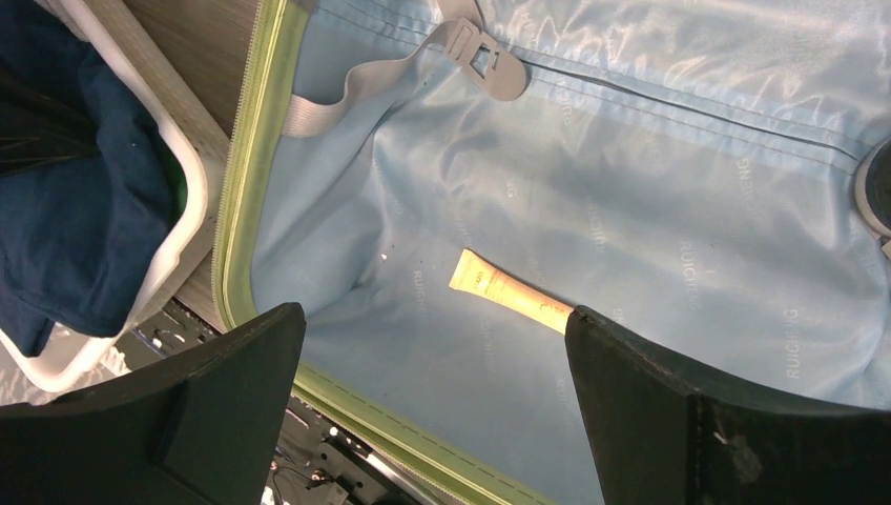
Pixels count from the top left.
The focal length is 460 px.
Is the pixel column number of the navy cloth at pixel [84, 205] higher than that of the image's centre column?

no

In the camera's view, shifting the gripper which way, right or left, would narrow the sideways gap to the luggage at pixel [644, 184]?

right

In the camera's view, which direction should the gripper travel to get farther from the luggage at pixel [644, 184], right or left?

left

